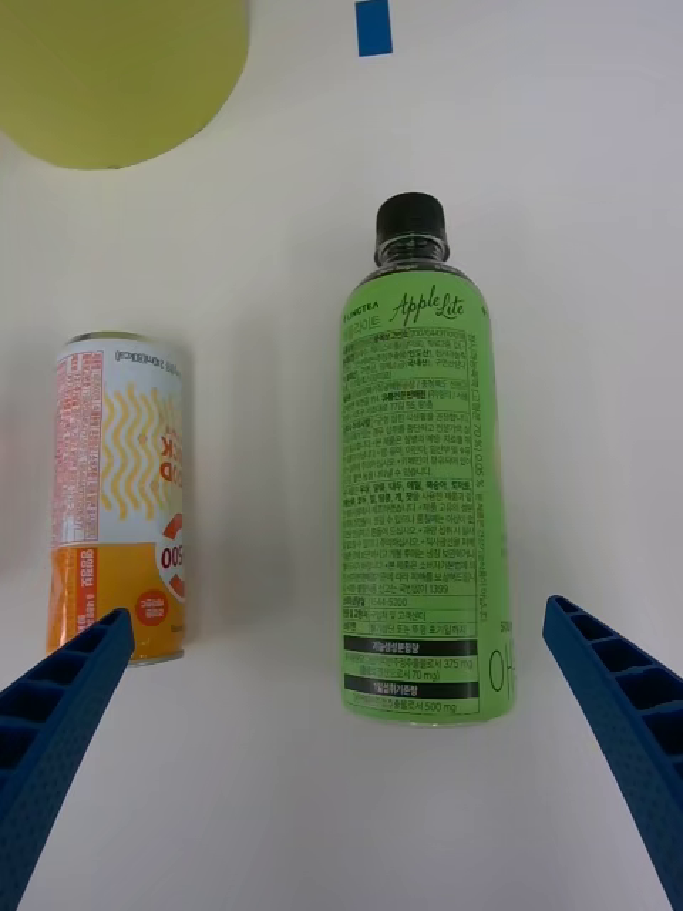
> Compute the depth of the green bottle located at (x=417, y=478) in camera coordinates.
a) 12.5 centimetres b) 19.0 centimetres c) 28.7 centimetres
b)
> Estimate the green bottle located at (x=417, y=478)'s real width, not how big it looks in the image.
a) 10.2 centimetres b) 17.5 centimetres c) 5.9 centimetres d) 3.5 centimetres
c)
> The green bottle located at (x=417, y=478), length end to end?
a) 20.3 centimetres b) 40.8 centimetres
a)
